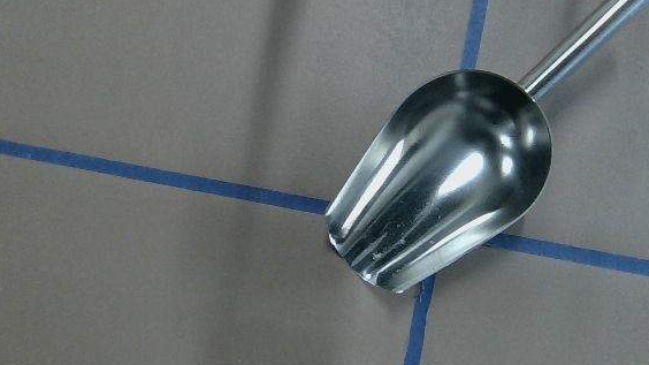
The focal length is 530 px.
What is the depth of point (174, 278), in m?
0.363
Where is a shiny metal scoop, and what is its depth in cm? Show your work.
Pixel: (456, 166)
Edges: (455, 71), (549, 165)
Size in the image = √((549 - 455)² + (165 - 71)²) = 133 px
True size ≈ 7.7 cm
Depth = focal length × true size / size in the image = 530 × 7.7 / 133 = 30.7 cm
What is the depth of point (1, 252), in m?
0.373
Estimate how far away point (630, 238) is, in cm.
34.1
